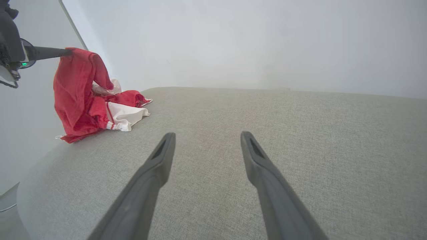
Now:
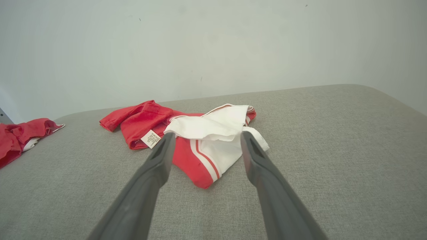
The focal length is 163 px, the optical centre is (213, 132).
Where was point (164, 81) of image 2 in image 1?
[252, 62]
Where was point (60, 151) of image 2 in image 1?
[147, 132]
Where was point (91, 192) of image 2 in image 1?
[177, 200]
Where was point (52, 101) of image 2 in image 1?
[141, 71]
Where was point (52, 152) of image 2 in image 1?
[140, 131]
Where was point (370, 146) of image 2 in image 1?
out of view
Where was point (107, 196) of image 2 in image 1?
[195, 213]
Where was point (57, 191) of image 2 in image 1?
hidden
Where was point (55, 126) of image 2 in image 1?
[144, 100]
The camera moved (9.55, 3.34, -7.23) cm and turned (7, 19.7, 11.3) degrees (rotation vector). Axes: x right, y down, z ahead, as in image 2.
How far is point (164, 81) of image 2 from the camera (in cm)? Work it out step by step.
In image 1: (252, 62)
Lens distortion: small
Without the rotation = (252, 62) rotated by (-7, -19.7, -11.3) degrees = (183, 85)
Shift in x = 183 − 164 = 19 px
Pixels from centre = 183 − 213 = -30 px
Depth = (focal length × move right − pixels from centre × move ahead) ÷ shift = (163 × 9.55 − (-30) × (-7.23)) ÷ 19 = (1556.65 − 216.9) ÷ 19 = 1339.75 ÷ 19 = 70.5 cm
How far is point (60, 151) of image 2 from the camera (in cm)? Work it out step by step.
In image 1: (147, 132)
Lens distortion: too large to triangulate
Depth by eye ≈ 34.3 cm
